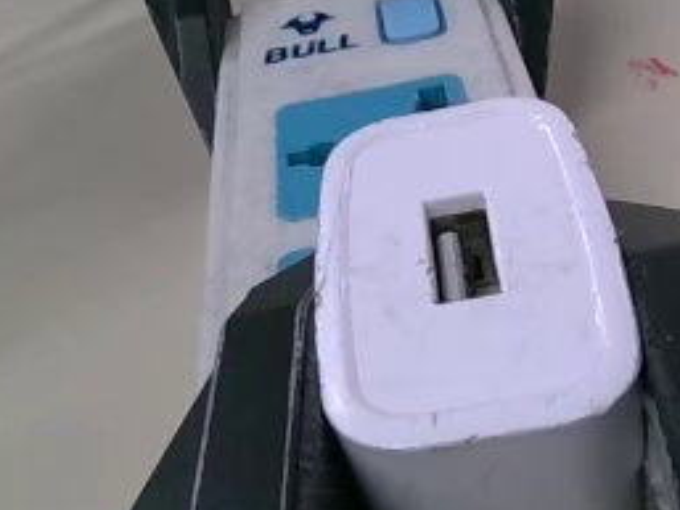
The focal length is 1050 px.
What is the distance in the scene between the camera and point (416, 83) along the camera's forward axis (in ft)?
0.604

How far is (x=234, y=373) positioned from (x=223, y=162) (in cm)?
10.6

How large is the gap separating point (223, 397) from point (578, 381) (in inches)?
0.98

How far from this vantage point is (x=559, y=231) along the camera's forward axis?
0.077 meters

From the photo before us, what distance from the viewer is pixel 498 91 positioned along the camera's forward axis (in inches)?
7.02

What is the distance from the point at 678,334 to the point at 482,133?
25mm

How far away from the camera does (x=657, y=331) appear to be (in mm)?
71

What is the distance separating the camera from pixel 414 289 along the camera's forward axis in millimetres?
75

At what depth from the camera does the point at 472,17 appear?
0.646ft

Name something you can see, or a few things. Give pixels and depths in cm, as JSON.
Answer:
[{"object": "white charger", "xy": [472, 307], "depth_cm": 7.3}]

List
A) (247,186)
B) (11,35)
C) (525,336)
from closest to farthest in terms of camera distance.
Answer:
1. (525,336)
2. (247,186)
3. (11,35)

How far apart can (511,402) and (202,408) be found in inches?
0.87

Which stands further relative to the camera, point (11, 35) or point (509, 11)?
point (11, 35)

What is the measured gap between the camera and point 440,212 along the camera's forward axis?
3.23 inches

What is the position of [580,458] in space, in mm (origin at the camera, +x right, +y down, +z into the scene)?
(16, 13, 69)

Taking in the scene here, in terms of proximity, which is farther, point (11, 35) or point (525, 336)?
point (11, 35)

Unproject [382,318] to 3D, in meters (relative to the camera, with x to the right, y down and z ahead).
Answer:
(0.003, 0.004, 0.074)

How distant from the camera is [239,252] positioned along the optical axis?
161 mm
